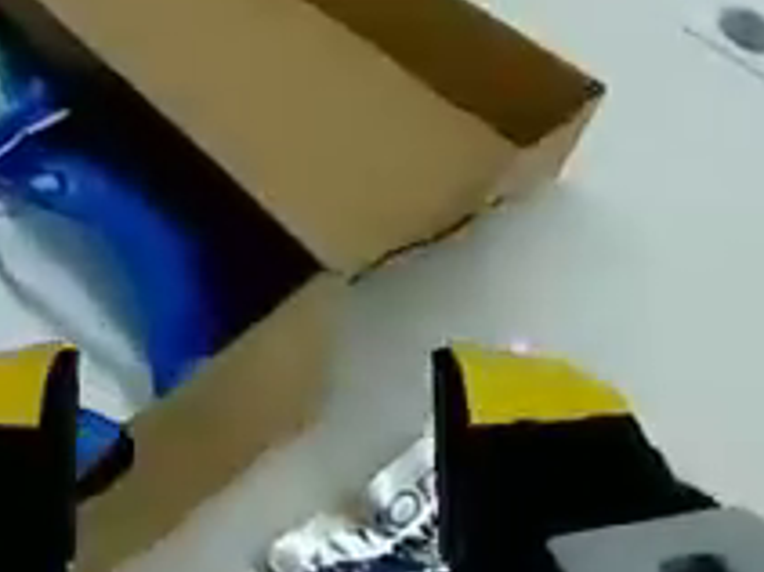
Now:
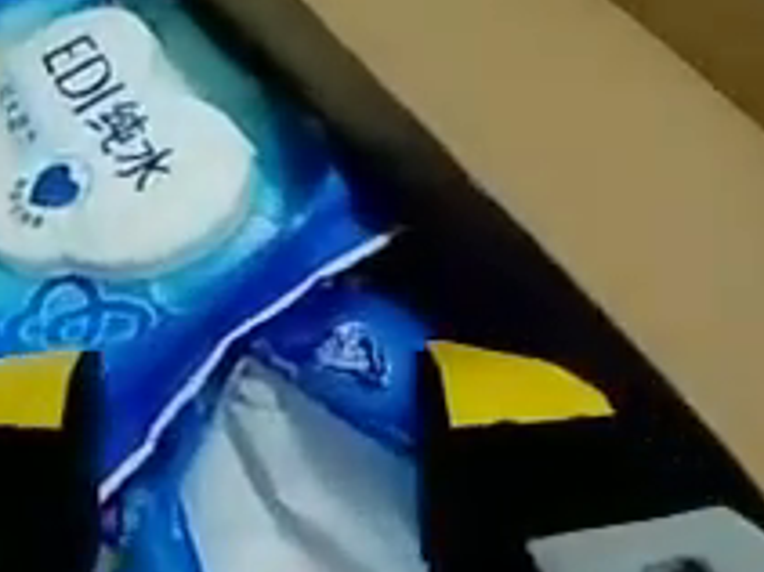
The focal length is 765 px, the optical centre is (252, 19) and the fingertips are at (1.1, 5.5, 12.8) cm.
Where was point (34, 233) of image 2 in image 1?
out of view
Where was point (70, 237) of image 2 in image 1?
out of view
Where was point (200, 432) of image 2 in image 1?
out of view
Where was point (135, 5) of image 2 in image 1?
out of view
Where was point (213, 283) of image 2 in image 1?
out of view
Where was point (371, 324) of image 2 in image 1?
[64, 165]
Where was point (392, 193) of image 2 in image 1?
[83, 96]
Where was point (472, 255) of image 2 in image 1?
[136, 132]
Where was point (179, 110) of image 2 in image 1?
out of view
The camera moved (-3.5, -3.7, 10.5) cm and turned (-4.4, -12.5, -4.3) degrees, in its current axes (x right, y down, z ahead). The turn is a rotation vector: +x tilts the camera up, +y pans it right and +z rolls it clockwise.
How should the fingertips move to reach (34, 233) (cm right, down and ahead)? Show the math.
Same point in image 1: out of view, so can't triangulate
Estimated depth ≈ 18.3 cm
Right of the camera ≈ -5.5 cm
Down from the camera ≈ 5.4 cm
From the fingertips = (right, down, depth) - fingertips = (-5.5, 5.4, 18.3) - (1.1, 5.5, 12.8) = (-6.6, -0.1, 5.5) cm
Would the fingertips close on that exact spot? no
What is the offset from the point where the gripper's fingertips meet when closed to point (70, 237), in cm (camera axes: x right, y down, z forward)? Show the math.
Same point in image 1: out of view, so can't triangulate
Estimated depth ≈ 17.9 cm
Right of the camera ≈ -4.5 cm
Down from the camera ≈ 5.4 cm
From the fingertips = (right, down, depth) - fingertips = (-4.5, 5.4, 17.9) - (1.1, 5.5, 12.8) = (-5.6, -0.1, 5.1) cm
Would the fingertips close on that exact spot? no
